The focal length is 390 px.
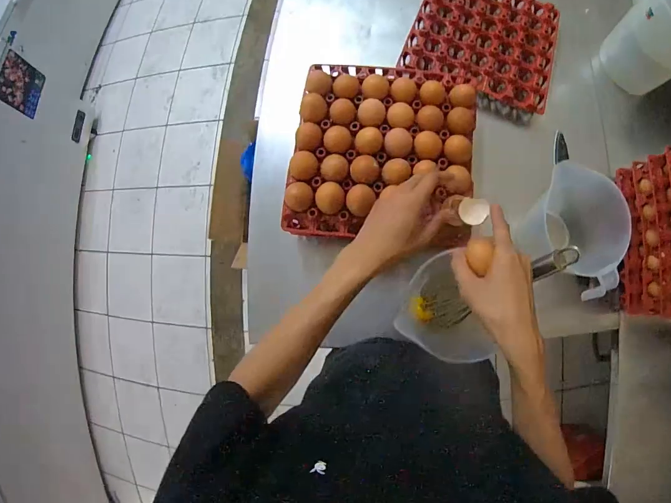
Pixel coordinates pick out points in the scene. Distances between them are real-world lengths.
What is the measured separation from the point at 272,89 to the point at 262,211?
22.9 cm

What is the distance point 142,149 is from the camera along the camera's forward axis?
1.575 metres

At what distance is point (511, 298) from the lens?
351 mm

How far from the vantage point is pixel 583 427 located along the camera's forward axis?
1.173 meters

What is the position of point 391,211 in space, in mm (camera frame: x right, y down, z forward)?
(65, -46, 441)

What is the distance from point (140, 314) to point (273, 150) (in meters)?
1.245

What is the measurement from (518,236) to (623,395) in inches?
16.09

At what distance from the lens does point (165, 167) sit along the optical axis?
5.066 feet

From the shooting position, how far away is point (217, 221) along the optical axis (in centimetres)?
150.8

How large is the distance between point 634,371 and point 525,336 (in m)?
0.477

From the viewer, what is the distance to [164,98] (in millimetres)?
1581

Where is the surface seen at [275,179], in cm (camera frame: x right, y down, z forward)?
(-10.7, -12.1, 66.0)

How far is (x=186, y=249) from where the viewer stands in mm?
1509

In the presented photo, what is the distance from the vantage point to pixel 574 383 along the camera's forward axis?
4.177 ft

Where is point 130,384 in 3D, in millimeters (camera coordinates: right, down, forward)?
(-995, 618, 1544)

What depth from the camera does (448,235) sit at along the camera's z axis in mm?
535
